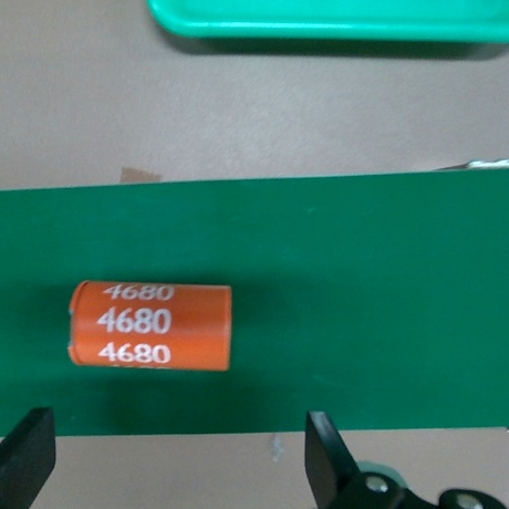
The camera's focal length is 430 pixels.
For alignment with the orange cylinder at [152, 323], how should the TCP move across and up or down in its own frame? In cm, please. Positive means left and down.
1.6, -3.1
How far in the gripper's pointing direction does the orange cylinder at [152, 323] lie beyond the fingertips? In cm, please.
3.1
